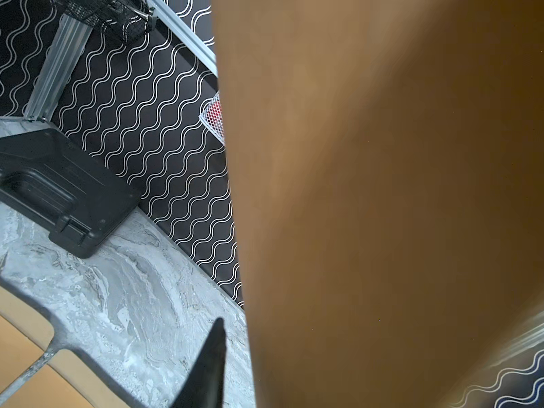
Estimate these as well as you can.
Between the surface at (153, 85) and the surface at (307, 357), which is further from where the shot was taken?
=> surface at (153, 85)
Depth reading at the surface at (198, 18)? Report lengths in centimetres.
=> 49.6
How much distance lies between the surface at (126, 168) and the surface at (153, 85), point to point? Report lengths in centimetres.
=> 21.6
